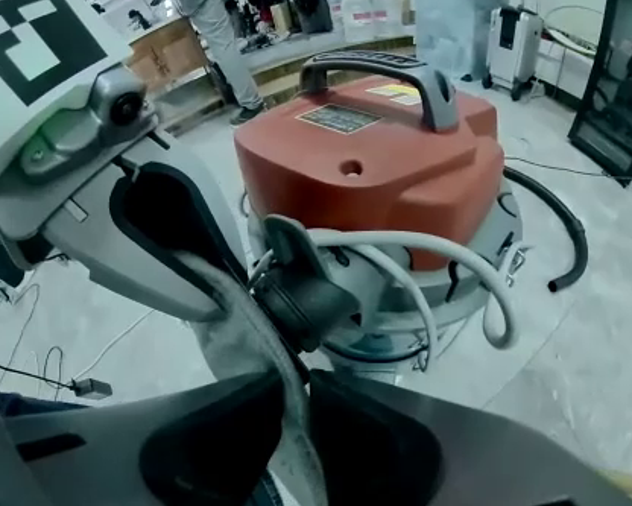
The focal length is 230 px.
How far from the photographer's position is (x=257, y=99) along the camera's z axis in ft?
3.849

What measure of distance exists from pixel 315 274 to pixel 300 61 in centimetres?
201.0

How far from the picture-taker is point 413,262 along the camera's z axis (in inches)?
5.93

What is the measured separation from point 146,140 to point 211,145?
4.450 feet

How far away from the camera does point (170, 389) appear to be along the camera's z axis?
1.586 feet

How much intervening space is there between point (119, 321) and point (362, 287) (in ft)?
2.898

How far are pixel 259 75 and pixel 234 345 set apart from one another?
75.53 inches

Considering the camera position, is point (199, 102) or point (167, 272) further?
point (199, 102)

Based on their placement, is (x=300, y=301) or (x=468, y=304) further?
(x=468, y=304)

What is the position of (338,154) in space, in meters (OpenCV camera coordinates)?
(0.013, -0.057, 0.127)

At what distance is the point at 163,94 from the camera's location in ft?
4.486

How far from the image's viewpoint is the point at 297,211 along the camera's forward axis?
0.451 ft

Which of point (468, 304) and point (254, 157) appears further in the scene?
point (468, 304)

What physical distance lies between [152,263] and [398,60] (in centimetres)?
19.6

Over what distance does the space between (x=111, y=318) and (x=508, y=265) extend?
1029mm

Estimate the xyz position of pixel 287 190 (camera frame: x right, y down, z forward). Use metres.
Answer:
(-0.016, -0.037, 0.132)

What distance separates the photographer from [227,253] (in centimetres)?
13.2

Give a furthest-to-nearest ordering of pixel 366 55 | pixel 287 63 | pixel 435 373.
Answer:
pixel 287 63 > pixel 435 373 > pixel 366 55

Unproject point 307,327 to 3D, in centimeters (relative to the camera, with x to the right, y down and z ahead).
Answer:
(-0.4, 4.2, 12.5)

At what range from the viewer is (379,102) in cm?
17.2

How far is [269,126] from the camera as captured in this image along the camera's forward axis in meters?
0.162

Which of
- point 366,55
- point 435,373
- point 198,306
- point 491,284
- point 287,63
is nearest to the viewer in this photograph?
point 491,284

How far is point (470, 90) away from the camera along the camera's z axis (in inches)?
46.23
